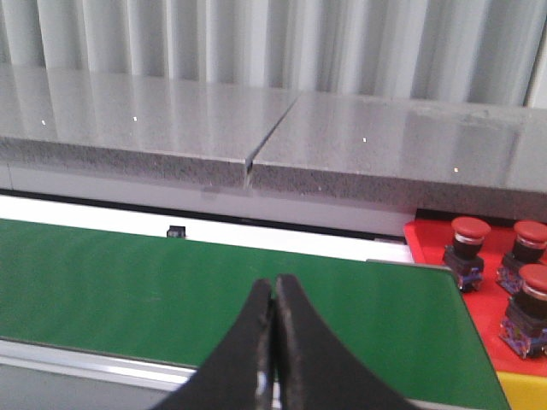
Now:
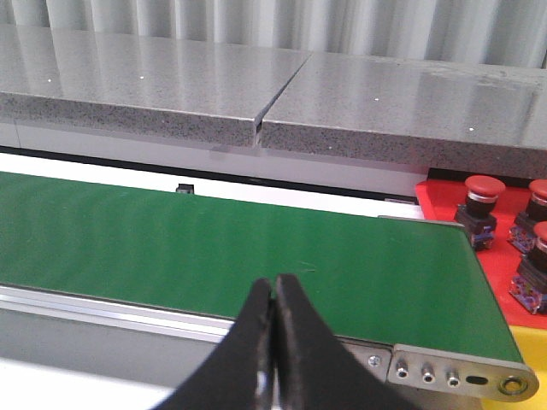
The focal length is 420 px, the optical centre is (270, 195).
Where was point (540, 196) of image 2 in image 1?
[525, 237]
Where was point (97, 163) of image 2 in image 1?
[89, 204]
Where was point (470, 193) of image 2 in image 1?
[457, 235]
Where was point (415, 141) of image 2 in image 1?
[402, 182]
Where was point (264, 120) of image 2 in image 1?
[254, 161]
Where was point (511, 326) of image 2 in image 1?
[500, 373]
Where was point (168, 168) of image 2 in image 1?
[160, 209]
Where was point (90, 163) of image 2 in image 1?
[82, 204]
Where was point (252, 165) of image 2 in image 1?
[243, 205]
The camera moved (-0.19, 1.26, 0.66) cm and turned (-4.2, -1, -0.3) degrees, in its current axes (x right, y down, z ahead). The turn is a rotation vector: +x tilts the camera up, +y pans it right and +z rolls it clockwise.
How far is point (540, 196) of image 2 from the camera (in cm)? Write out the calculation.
In image 1: (525, 237)
Lens distortion: small
With the camera's turn undone = (525, 237) rotated by (4.2, 1, 0.3) degrees = (534, 208)
Parallax in y = 208 - 196 = 12 px
Pixels from centre = 208 - 195 = 13 px
Depth = (focal length * move down - pixels from centre * move ahead) / parallax = (420 * 1.26 - 13 * 0.66) / 12 = (529.2 - 8.58) / 12 = 520.62 / 12 = 43.4 cm
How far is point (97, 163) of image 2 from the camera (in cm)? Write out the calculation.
In image 1: (89, 204)
Lens distortion: small
With the camera's turn undone = (89, 204) rotated by (4.2, 1, 0.3) degrees = (97, 172)
Parallax in y = 172 - 163 = 9 px, too small to triangulate
Depth ≈ 62.4 cm
